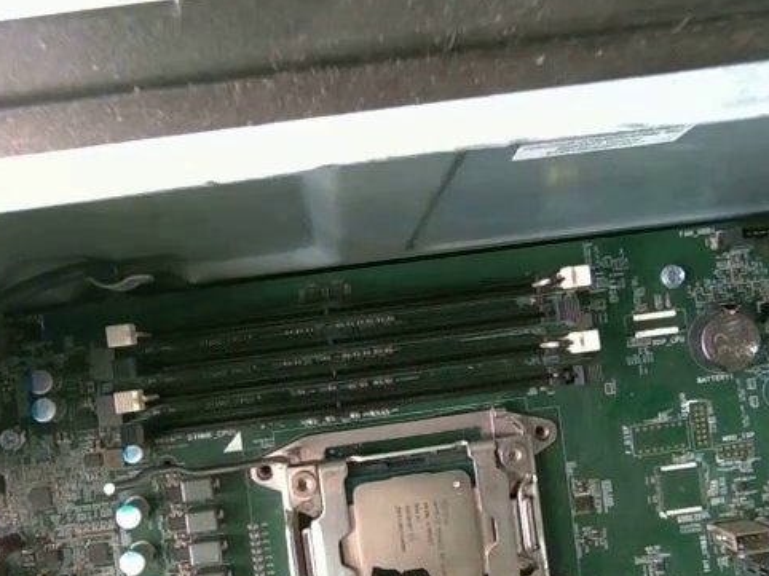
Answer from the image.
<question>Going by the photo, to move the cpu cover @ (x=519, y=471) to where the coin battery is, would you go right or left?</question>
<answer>right</answer>
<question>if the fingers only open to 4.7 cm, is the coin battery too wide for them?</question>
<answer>No.</answer>
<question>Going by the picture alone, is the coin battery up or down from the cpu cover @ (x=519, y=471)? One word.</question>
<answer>up</answer>
